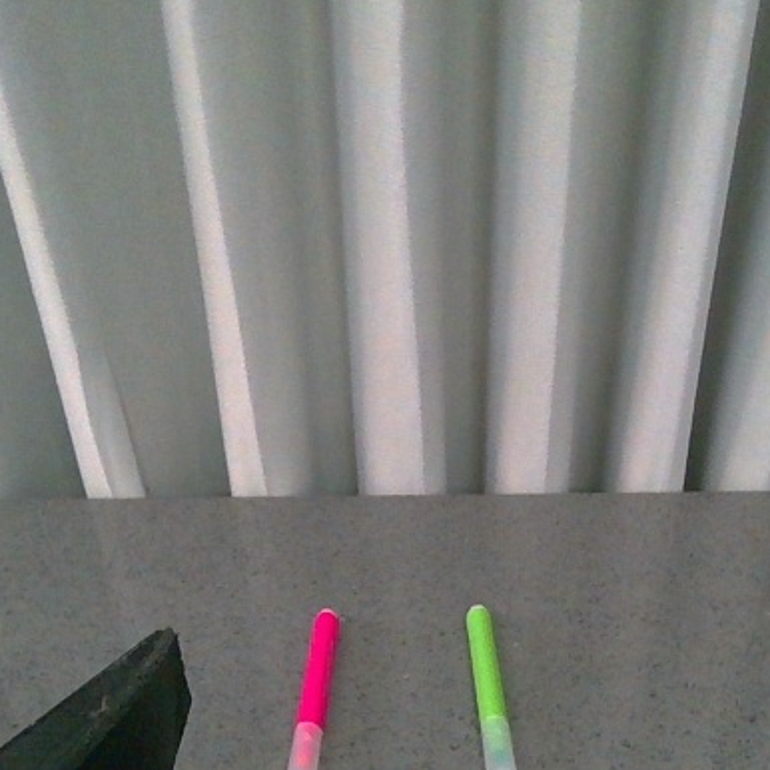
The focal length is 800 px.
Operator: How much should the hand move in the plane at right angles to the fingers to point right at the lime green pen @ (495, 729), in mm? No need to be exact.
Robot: Right 26 millimetres, down 264 millimetres
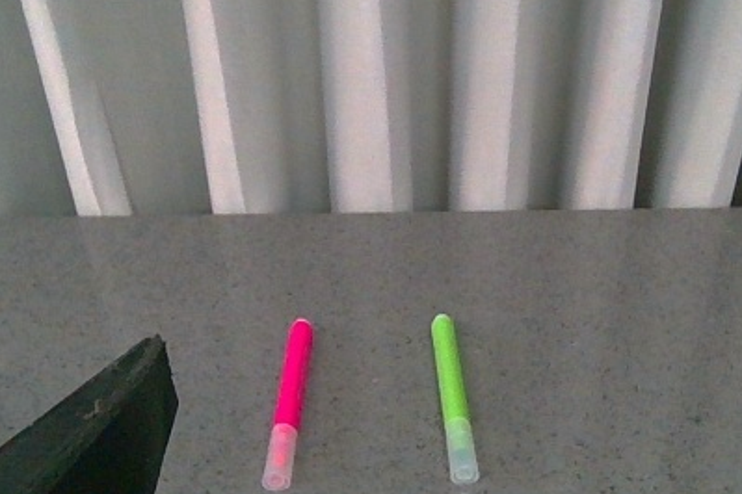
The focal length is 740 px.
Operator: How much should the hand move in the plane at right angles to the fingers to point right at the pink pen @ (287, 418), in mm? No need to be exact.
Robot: Left 77 millimetres, down 265 millimetres
